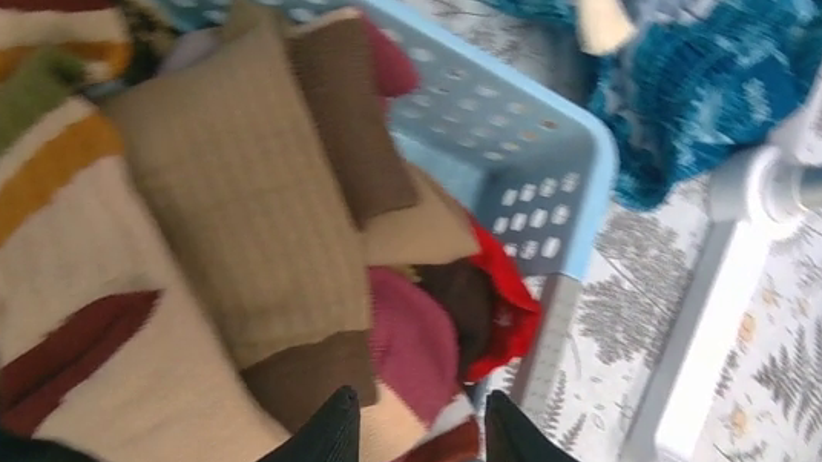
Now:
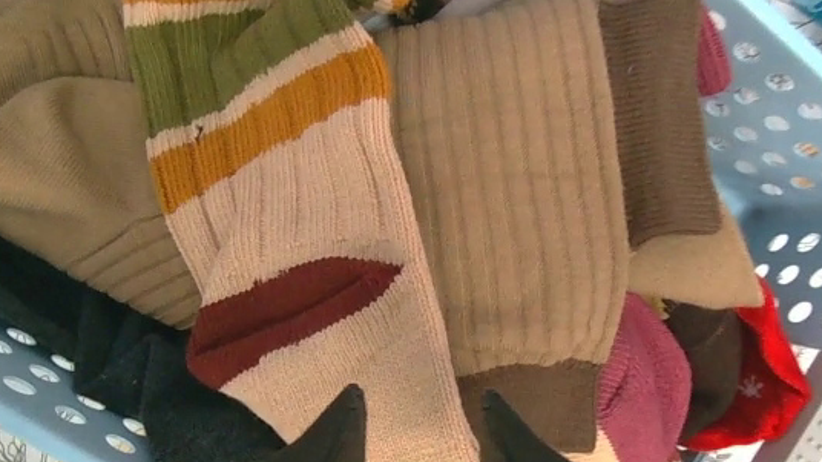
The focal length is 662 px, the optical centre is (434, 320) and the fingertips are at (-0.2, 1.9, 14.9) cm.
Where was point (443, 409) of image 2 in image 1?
[230, 397]
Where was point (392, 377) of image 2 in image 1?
[179, 383]
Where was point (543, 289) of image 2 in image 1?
[295, 280]
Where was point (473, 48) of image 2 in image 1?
[187, 98]
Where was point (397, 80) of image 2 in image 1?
[131, 136]
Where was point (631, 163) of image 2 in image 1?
[341, 164]
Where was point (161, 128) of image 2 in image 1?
out of view
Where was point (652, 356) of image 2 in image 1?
[410, 313]
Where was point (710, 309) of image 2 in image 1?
[442, 264]
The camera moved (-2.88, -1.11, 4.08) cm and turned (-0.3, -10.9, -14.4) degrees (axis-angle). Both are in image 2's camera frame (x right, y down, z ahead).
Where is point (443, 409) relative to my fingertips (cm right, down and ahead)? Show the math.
Match in image 1: (230, 397)
Lens distortion: small
With the camera's turn undone = (230, 397) rotated by (0.3, 10.9, 14.4) degrees = (349, 355)
Shift in x = 349 - 443 = -94 px
Pixels from centre = 349 - 434 = -85 px
Depth = (focal length × move right - pixels from centre × move ahead) / shift = (662 × (-2.88) - (-85) × 4.08) / (-94) = (-1906.56 - (-346.8)) / (-94) = -1559.76 / (-94) = 16.6 cm
Right of the camera = (x - centre x) × depth / focal length = (443 - 434) × 16.6 / 662 = 0.2 cm
Down from the camera = (y - centre y) × depth / focal length = (409 - 320) × 16.6 / 662 = 2.2 cm
From the fingertips = (right, down, depth) - fingertips = (0.2, 2.2, 16.6) - (-0.2, 1.9, 14.9) = (0.4, 0.3, 1.7) cm
Is that point where the fingertips would close? maybe
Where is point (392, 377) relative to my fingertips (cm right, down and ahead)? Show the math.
Match in image 1: (179, 383)
Lens distortion: small
With the camera's turn undone = (179, 383) rotated by (0.3, 10.9, 14.4) degrees = (307, 330)
Shift in x = 307 - 392 = -85 px
Pixels from centre = 307 - 434 = -127 px
Depth = (focal length × move right - pixels from centre × move ahead) / shift = (662 × (-2.88) - (-127) × 4.08) / (-85) = (-1906.56 - (-518.16)) / (-85) = -1388.4 / (-85) = 16.3 cm
Right of the camera = (x - centre x) × depth / focal length = (392 - 434) × 16.3 / 662 = -1.0 cm
Down from the camera = (y - centre y) × depth / focal length = (377 - 320) × 16.3 / 662 = 1.4 cm
From the fingertips = (right, down, depth) - fingertips = (-1.0, 1.4, 16.3) - (-0.2, 1.9, 14.9) = (-0.8, -0.5, 1.4) cm
Is that point where the fingertips would close? maybe
